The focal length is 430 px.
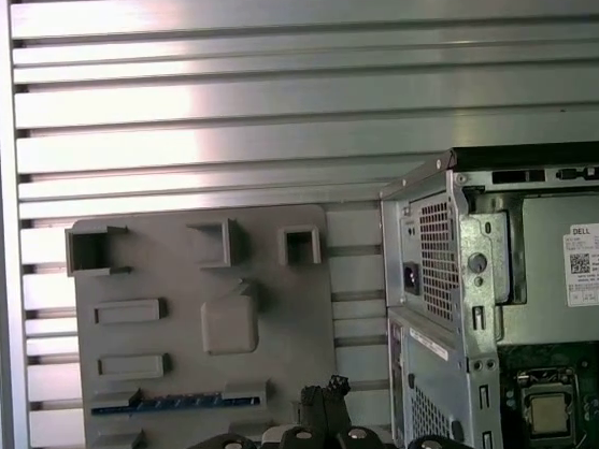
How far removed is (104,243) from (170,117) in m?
0.12

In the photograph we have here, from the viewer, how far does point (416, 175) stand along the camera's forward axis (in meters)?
0.26

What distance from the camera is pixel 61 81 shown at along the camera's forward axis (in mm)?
377

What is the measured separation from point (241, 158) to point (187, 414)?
0.23 m

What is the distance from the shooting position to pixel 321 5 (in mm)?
385

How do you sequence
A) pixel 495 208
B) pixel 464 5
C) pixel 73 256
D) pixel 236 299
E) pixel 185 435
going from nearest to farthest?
pixel 495 208 → pixel 236 299 → pixel 73 256 → pixel 185 435 → pixel 464 5

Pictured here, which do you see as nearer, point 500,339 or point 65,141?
point 500,339

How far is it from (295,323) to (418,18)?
29.3 cm

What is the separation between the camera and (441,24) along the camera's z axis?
38.7 centimetres

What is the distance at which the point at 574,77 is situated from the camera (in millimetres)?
389

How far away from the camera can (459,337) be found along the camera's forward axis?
207 mm

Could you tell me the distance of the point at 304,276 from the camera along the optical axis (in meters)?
0.37

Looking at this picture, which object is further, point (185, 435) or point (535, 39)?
point (535, 39)

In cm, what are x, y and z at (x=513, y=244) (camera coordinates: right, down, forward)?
(10.4, 1.0, 20.7)

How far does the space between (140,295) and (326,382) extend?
176mm

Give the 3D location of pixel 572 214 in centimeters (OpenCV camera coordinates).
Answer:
(14.2, -0.5, 22.1)

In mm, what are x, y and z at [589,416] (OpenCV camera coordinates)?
(247, 163, 356)

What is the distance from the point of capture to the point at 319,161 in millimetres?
378

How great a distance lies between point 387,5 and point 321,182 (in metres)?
0.17

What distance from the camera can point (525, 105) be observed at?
38.6 cm

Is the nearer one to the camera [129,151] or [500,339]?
[500,339]

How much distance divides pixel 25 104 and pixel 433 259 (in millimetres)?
367

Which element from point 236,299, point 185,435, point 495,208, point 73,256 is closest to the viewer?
point 495,208
